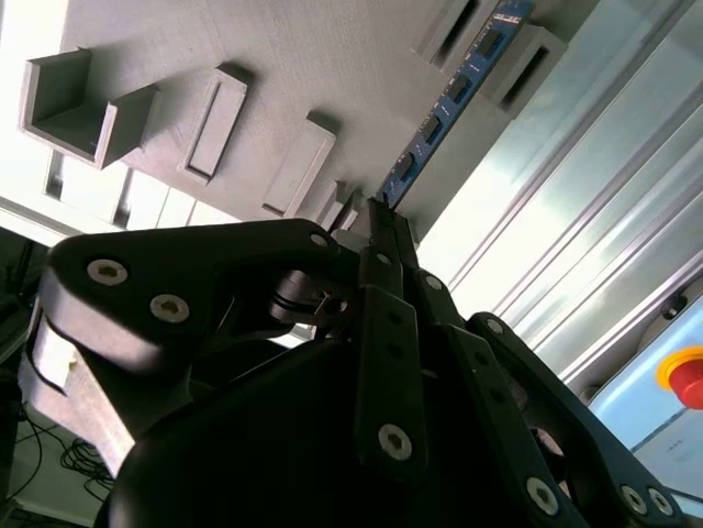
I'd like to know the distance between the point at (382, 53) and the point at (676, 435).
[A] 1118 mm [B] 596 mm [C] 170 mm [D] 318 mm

[D] 318 mm

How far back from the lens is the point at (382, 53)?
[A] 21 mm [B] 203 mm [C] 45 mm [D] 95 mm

[B] 203 mm

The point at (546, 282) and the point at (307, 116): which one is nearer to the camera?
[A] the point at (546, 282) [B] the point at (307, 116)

[B] the point at (307, 116)

